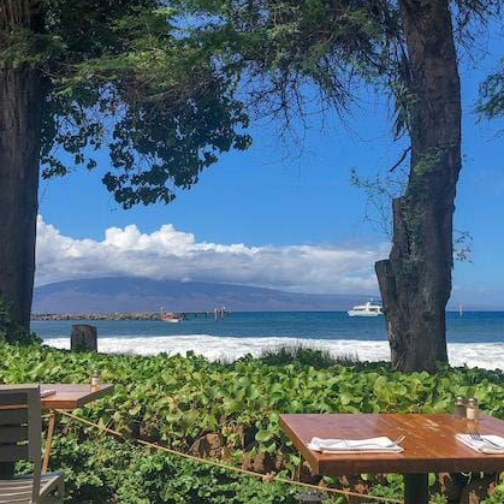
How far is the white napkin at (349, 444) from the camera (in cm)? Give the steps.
Opposite edges: (307, 445), (400, 445)
Actual span: about 38.3 cm
Span in pixels = 400 - 307 = 93 px
Focal length: about 750 px
Distance from the camera = focal length * actual span / span in pixels = 750 * 38.3 / 93 = 308.9 cm
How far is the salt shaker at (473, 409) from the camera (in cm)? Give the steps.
Opposite edges: (472, 397), (472, 421)
Actual span: about 12.1 cm
Span in pixels = 421 - 397 = 24 px
Distance from the camera = focal length * actual span / span in pixels = 750 * 12.1 / 24 = 378.1 cm
